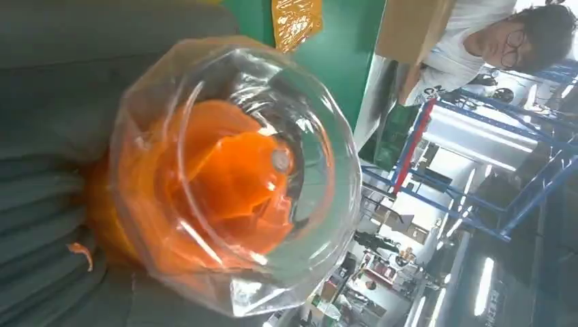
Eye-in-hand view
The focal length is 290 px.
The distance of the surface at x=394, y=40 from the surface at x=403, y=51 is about 3.9 cm.
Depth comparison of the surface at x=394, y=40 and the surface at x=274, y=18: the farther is the surface at x=394, y=40.
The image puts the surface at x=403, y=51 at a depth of 80.8 cm.
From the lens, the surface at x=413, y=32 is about 76.4 cm away.
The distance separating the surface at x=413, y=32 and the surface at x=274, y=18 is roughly 52.3 cm.
